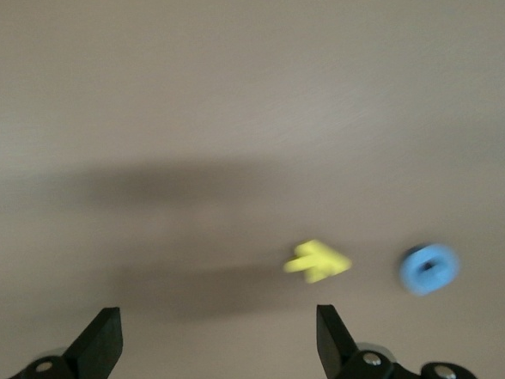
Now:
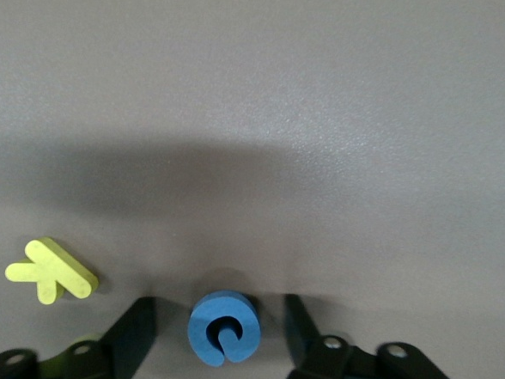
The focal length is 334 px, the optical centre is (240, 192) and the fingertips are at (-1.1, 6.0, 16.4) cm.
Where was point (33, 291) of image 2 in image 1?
[300, 276]
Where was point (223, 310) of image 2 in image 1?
[428, 256]
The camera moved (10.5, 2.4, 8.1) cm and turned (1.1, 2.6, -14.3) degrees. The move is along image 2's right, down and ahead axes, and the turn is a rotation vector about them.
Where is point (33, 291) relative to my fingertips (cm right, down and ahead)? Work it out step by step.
In image 1: (300, 276)
Lens distortion: small
With the camera's turn undone = (300, 276) rotated by (-1.1, -2.6, 14.3) degrees = (262, 293)
Disparity in x = 262 - 33 = 229 px
Pixels from centre = 262 - 240 = 22 px
Depth = (focal length * move right - pixels from centre * move ahead) / disparity = (334 * 10.5 - 22 * 8.1) / 229 = (3507 - 178.2) / 229 = 3328.8 / 229 = 14.5 cm
Right of the camera ~ -9.1 cm
Down from the camera ~ 4.4 cm
From the fingertips = (right, down, depth) - fingertips = (-9.1, 4.4, 14.5) - (-1.1, 6.0, 16.4) = (-8.0, -1.6, -1.9) cm
Between the fingers? no
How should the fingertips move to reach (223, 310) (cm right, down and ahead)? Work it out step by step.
In image 1: (428, 256)
Lens distortion: small
With the camera's turn undone = (428, 256) rotated by (-1.1, -2.6, 14.3) degrees = (388, 303)
Disparity in x = 388 - 223 = 165 px
Pixels from centre = 388 - 240 = 148 px
Depth = (focal length * move right - pixels from centre * move ahead) / disparity = (334 * 10.5 - 148 * 8.1) / 165 = (3507 - 1198.8) / 165 = 2308.2 / 165 = 14.0 cm
Right of the camera = (x - centre x) * depth / focal length = (223 - 240) * 14.0 / 334 = -0.7 cm
Down from the camera = (y - centre y) * depth / focal length = (310 - 192) * 14.0 / 334 = 4.9 cm
From the fingertips = (right, down, depth) - fingertips = (-0.7, 4.9, 14.0) - (-1.1, 6.0, 16.4) = (0.4, -1.1, -2.4) cm
Between the fingers? maybe
